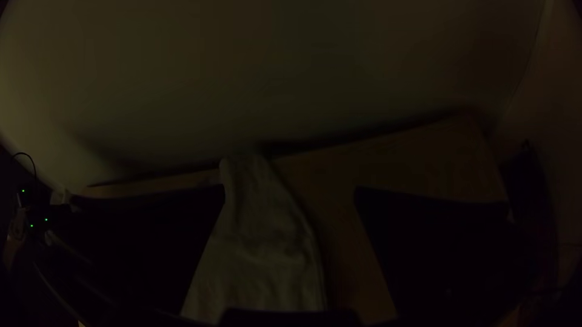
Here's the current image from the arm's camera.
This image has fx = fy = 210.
For this image, determine the depth of the shirt at (255, 249). Report lengths in cm.
About 26.1 cm
Distance of the spot at (140, 88) from the lens in cm?
About 23.2 cm
What's the range from the camera to the spot at (430, 68) in cm?
About 24.5 cm
I'd like the distance from the camera to the spot at (376, 42). Report lengths in cm.
About 21.4 cm
Is the spot at (292, 29) more distant from the camera than 11 cm? (yes/no)
Yes
I want to know how far the spot at (153, 191) is from the camera. Report lengths in cm.
About 38.0 cm
Give me the depth of the spot at (148, 100). Report lengths in cm.
About 25.3 cm
